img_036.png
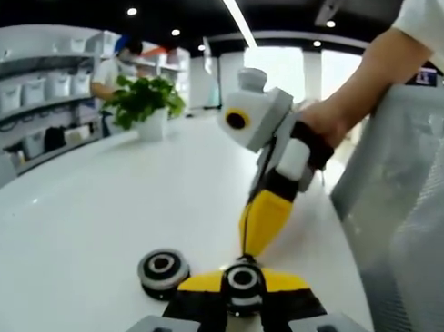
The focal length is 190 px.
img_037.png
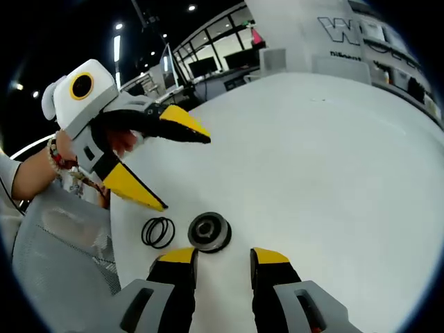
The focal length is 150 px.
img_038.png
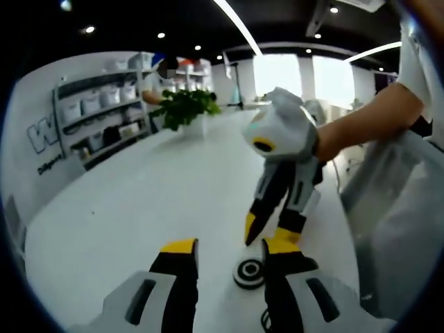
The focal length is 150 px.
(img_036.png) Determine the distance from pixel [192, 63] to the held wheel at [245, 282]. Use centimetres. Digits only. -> 558.5
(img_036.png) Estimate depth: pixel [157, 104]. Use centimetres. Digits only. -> 72.9
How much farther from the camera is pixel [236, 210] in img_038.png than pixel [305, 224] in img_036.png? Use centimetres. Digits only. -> 7.4
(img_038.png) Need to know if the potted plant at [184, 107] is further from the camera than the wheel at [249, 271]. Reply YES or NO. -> YES
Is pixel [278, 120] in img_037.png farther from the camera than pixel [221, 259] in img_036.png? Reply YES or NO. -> YES
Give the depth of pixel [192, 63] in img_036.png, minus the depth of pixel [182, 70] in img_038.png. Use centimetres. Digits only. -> 198.0
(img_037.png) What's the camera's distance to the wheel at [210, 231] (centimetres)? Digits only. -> 13.0
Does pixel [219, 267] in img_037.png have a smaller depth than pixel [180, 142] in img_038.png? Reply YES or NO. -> YES
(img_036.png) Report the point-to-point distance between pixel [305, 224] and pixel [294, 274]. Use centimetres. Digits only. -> 7.5
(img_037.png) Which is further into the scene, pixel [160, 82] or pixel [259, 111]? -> pixel [160, 82]
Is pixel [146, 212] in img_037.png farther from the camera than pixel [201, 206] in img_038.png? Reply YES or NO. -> NO
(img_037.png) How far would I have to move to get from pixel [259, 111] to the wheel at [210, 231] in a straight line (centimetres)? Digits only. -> 32.5
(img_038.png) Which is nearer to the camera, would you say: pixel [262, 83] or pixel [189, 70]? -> pixel [189, 70]
